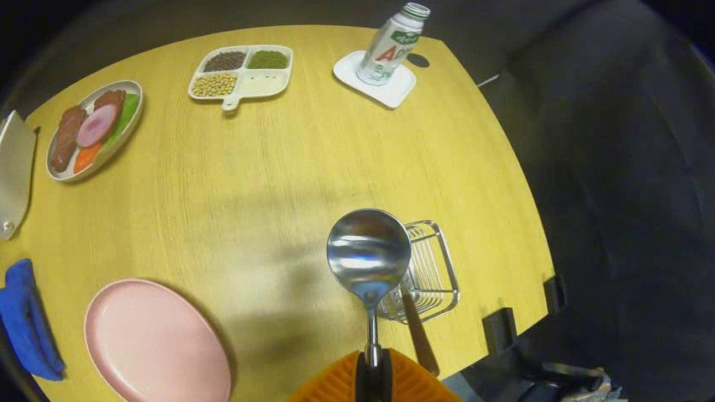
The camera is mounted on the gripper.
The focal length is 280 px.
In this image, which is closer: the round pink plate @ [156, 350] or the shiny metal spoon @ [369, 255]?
the shiny metal spoon
